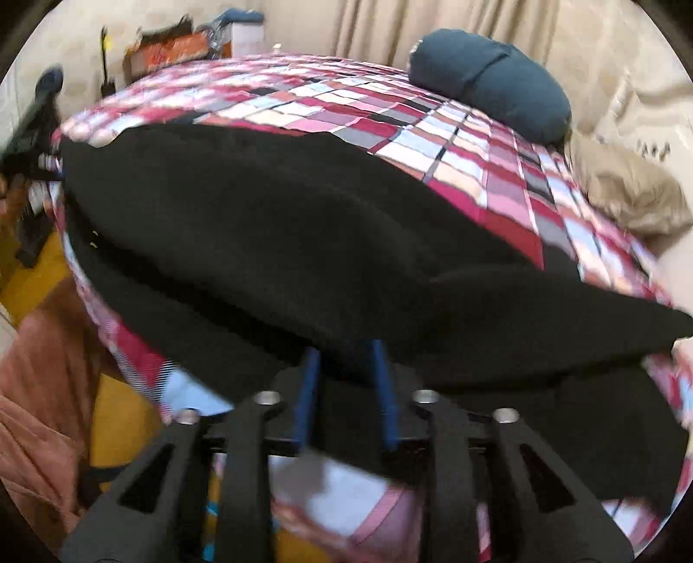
I'd like to know the distance between point x=466, y=170 and point x=433, y=397. (in cm)
Answer:
30.1 cm
I'd like to know which is nearer the camera: point x=235, y=97 or point x=514, y=335.
Answer:
point x=514, y=335
Say which is more distant from the camera: point x=433, y=397 or point x=466, y=170.
Answer:
point x=466, y=170
